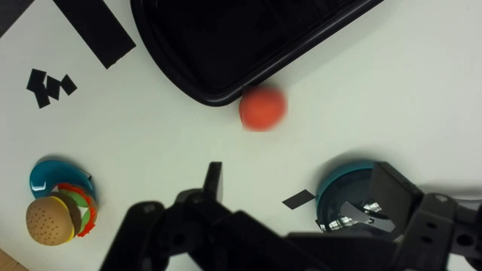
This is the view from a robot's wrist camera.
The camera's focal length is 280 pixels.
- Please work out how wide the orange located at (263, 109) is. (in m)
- 0.05 meters
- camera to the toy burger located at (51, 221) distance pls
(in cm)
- 34 centimeters
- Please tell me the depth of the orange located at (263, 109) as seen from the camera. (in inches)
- 11 inches
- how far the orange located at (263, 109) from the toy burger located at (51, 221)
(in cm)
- 30 centimeters
